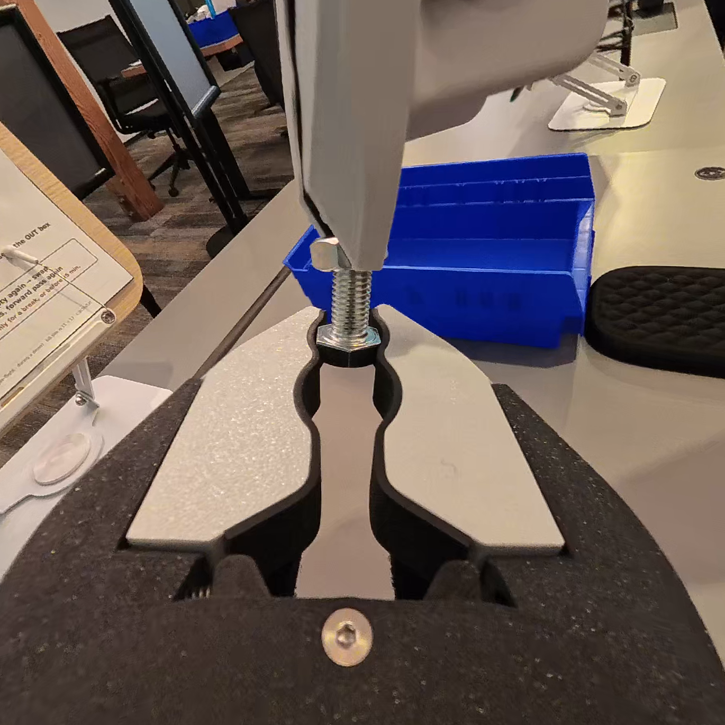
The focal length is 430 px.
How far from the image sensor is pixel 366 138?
7.1cm

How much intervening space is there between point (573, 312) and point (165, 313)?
0.549m

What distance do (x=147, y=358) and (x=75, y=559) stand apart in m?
0.569

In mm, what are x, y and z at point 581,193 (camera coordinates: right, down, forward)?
(247, -194, 480)

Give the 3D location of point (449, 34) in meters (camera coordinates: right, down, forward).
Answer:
(0.015, -0.057, 0.071)

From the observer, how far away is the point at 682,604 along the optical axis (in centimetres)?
6.0

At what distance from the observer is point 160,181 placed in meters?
3.402

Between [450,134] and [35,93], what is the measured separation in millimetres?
812

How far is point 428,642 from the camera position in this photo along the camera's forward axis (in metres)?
0.051

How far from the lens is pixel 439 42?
0.233ft

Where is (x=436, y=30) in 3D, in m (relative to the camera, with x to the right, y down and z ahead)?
(0.013, -0.057, 0.070)

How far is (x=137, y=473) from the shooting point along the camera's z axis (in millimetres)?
73

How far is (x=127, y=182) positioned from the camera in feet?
8.877

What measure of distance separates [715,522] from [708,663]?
0.310 meters

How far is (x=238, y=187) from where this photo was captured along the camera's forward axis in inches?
103.99

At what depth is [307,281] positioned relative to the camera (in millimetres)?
460

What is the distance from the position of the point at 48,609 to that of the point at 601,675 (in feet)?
0.219

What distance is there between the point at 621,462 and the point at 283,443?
0.332 meters
